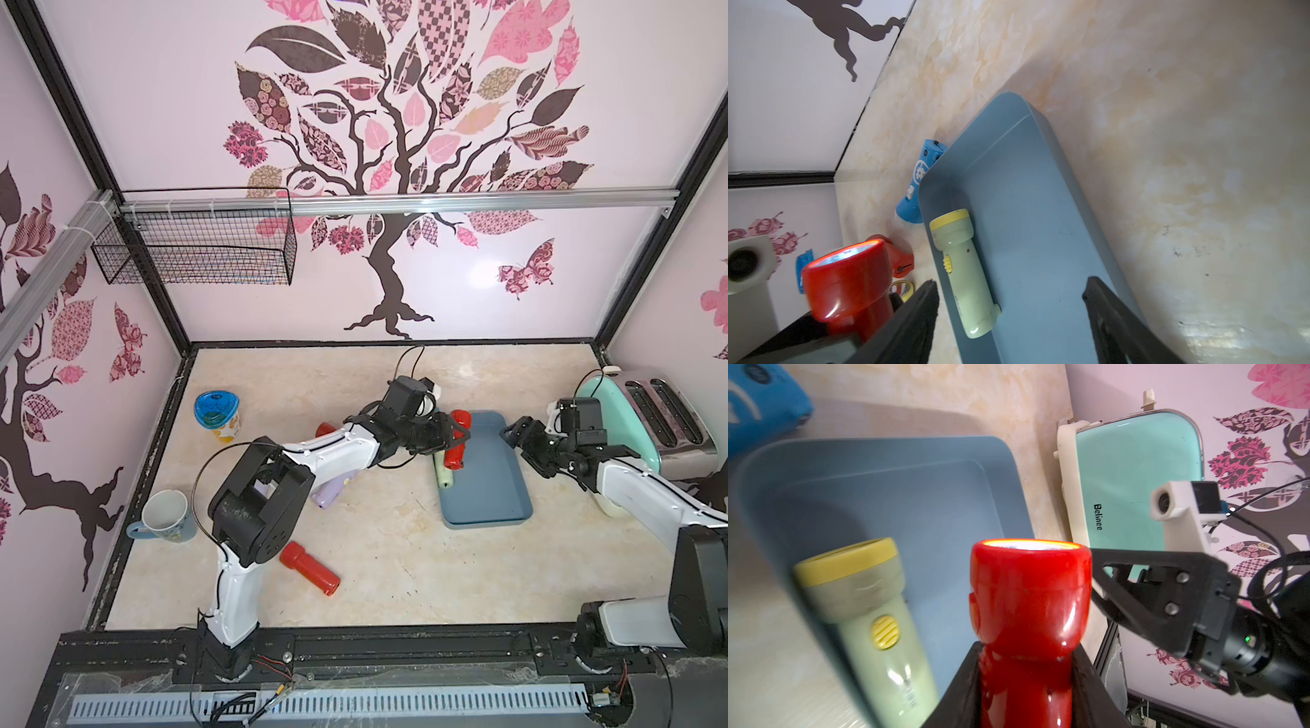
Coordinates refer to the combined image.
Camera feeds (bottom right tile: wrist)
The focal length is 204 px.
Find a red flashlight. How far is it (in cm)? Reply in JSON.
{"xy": [1031, 590], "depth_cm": 6.3}
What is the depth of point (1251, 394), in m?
0.375
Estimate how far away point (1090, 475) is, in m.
0.321
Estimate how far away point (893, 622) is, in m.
0.123
